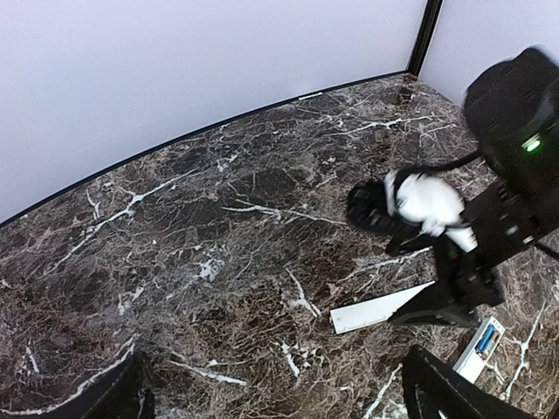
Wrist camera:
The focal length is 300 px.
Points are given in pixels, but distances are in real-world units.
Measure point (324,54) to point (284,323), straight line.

Roughly 20.8 in.

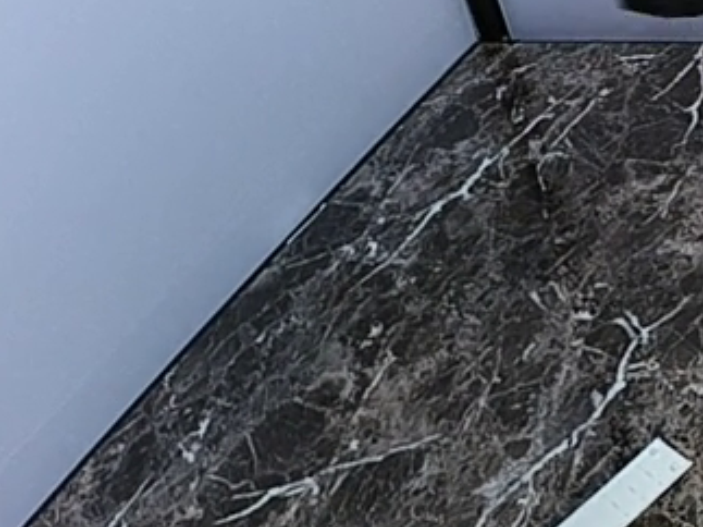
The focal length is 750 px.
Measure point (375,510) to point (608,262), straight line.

Roughly 9.8 in.

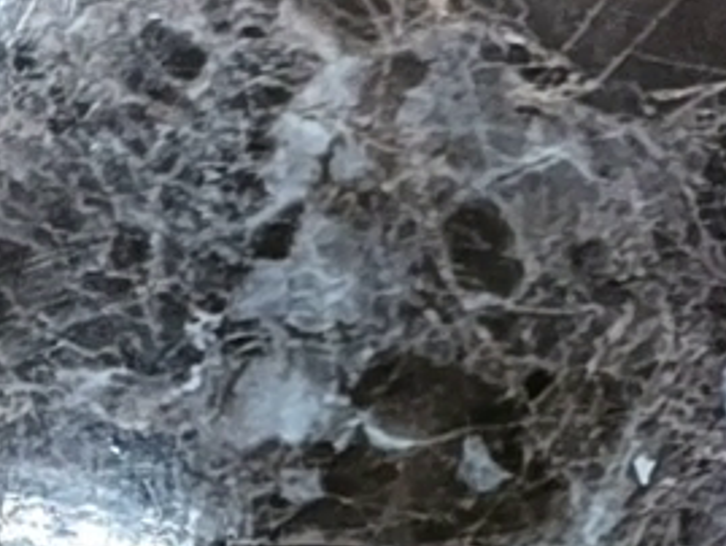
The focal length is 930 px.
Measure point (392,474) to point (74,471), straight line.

Roughly 1.5 in.

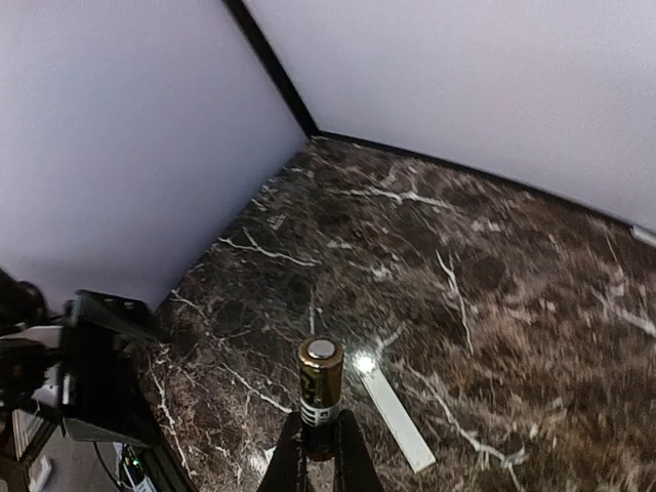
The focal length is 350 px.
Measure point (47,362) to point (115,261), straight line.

Roughly 21.0 in.

